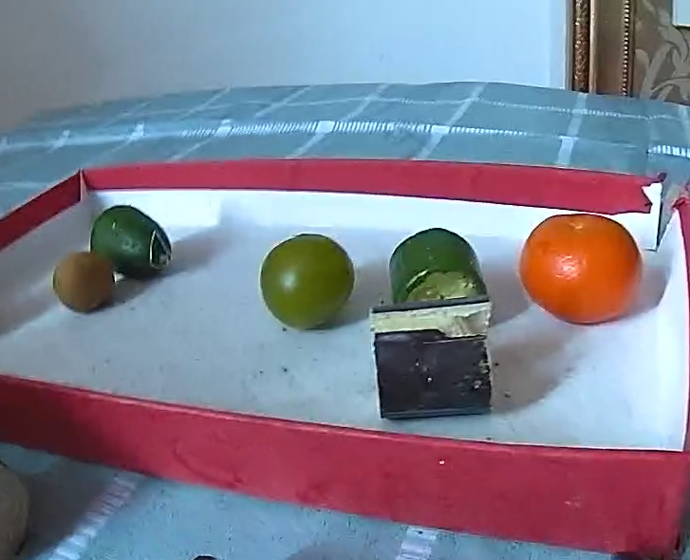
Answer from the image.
**Quick one: depth of the spot at pixel (438, 293) (metres)?**
Roughly 0.243 m.

**Any idea how far the spot at pixel (572, 247) is from the spot at pixel (683, 276) (metres)?**
It comes to 0.043 m.

**Please determine how far apart the spot at pixel (584, 518) and the spot at pixel (96, 441) are. [metres]**
Straight line: 0.138 m.

